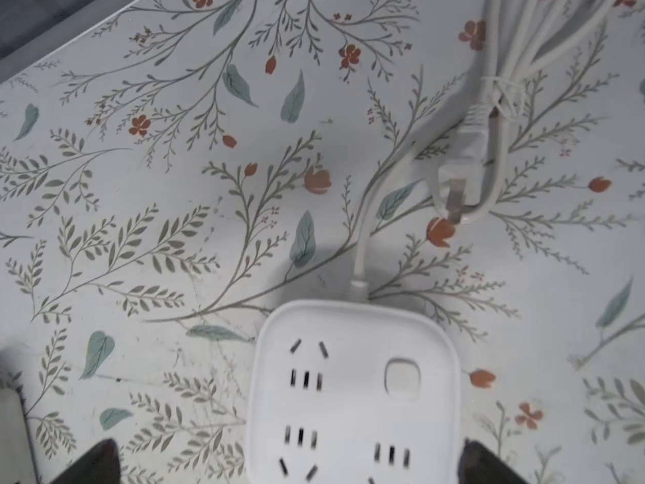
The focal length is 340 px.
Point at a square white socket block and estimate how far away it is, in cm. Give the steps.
Pixel: (353, 421)
Opposite edges: (247, 413), (458, 427)
Apparent size = √((458 - 247)² + (427 - 413)²) = 211 px
True size ≈ 9.7 cm
Depth = focal length × true size / apparent size = 340 × 9.7 / 211 = 15.6 cm
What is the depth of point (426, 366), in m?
0.16
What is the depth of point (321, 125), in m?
0.21
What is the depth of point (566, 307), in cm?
17.4
